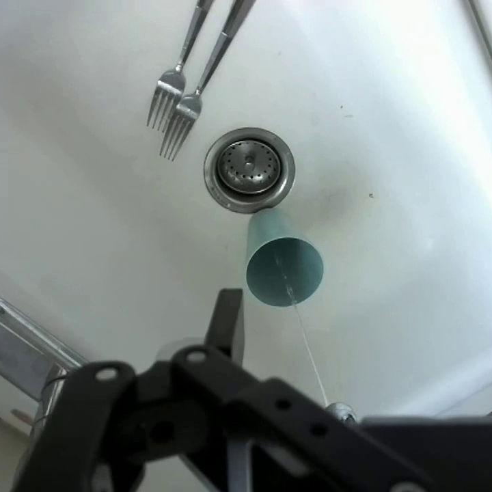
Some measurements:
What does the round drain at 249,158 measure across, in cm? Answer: About 11.4 cm.
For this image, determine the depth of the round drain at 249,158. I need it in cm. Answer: About 62.9 cm.
